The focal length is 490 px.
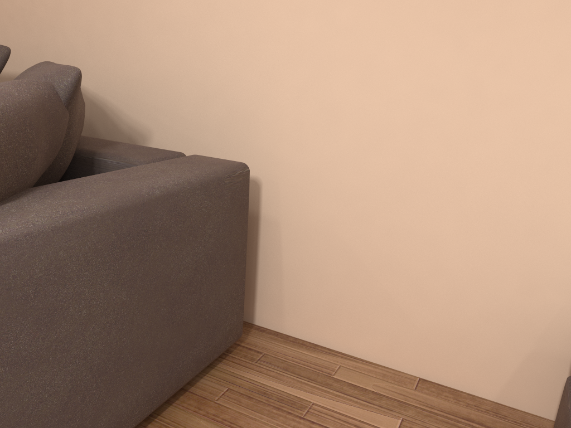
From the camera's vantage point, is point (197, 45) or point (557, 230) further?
point (197, 45)

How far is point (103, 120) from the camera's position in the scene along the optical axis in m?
2.29

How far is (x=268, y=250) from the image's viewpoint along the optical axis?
2.04 metres

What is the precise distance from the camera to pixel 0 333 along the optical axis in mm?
972

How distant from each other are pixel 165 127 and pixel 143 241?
0.96 meters

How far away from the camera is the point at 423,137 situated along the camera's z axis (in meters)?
1.66

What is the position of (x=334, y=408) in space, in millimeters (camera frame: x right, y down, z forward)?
(166, 654, 1664)

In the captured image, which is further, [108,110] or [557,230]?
[108,110]

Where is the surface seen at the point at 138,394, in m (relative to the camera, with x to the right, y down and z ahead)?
(-0.42, 0.51, 1.40)

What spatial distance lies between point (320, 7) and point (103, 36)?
3.39ft

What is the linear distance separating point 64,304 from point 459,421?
50.9 inches

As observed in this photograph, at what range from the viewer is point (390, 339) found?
6.18 ft

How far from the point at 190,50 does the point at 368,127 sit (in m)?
0.80

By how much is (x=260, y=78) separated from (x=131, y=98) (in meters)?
0.66

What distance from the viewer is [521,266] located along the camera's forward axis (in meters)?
1.61

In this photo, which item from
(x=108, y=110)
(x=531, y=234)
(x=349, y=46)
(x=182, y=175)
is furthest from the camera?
(x=108, y=110)

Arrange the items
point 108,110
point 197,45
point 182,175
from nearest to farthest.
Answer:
point 182,175 < point 197,45 < point 108,110

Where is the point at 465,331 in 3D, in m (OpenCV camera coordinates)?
(0.63, 0.41, 1.74)

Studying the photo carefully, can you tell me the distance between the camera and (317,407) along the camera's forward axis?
5.45 feet

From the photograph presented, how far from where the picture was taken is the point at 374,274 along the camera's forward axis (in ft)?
6.08

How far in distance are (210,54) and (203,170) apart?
2.07 ft

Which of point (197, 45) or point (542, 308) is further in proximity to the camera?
point (197, 45)

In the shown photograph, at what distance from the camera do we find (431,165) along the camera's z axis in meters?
1.67
